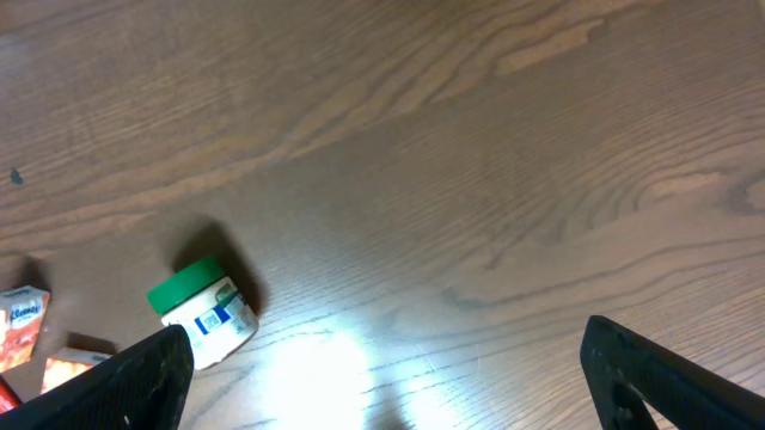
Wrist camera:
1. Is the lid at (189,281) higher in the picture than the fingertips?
yes
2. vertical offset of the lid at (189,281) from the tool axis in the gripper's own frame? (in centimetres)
down 12.2 cm
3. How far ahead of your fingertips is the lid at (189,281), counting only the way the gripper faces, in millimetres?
about 208 mm
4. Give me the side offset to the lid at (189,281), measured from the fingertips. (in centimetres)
left 16.6 cm
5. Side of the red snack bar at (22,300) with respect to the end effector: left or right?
left
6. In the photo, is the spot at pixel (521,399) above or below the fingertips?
below
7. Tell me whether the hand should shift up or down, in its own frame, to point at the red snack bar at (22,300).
down
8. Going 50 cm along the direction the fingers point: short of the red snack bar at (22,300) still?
no
